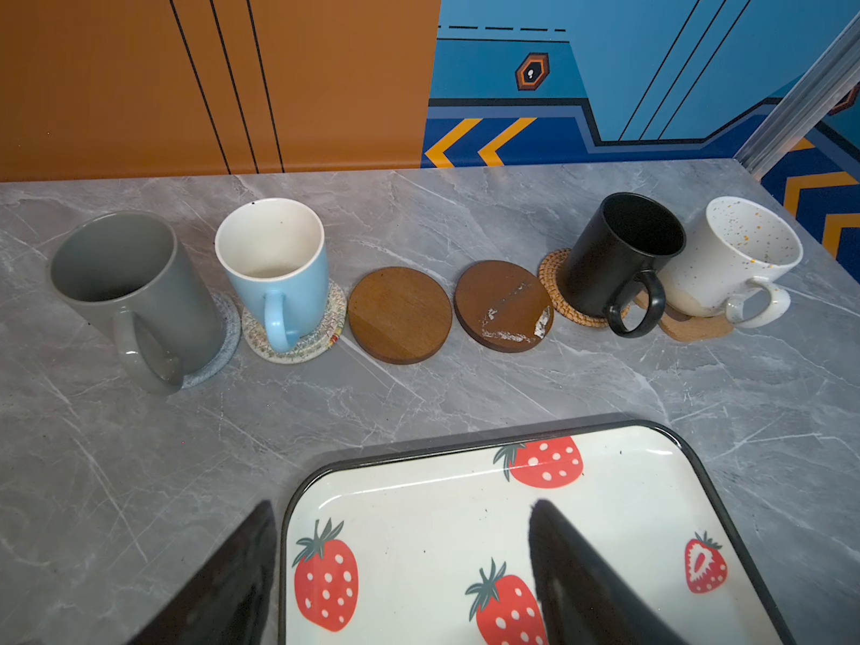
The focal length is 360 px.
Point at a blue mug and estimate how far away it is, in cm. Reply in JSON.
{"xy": [269, 243], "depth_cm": 32.3}
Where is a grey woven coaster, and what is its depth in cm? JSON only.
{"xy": [233, 314], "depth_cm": 36.5}
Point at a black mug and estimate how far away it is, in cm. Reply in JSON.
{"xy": [623, 256], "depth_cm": 33.3}
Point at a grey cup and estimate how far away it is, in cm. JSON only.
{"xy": [122, 274], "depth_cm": 29.2}
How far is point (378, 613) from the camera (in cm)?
25.5
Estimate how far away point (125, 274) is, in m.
0.29
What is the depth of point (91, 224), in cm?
26.2
